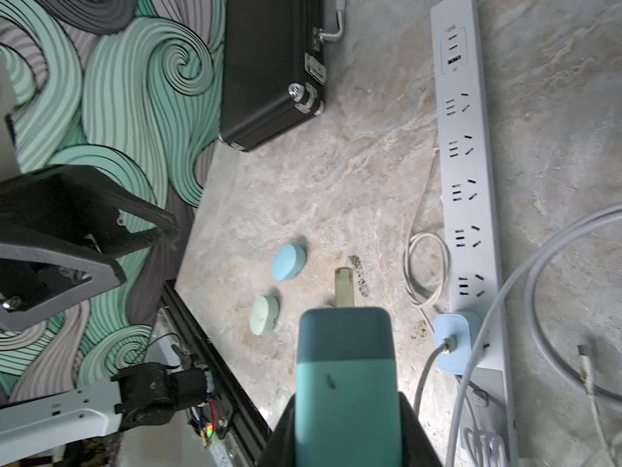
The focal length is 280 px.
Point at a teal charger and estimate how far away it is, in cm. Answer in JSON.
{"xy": [348, 446], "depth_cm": 6.7}
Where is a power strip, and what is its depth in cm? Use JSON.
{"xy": [465, 162], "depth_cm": 27.6}
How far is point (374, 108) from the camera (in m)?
0.389
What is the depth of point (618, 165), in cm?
23.0
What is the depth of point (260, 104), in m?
0.444
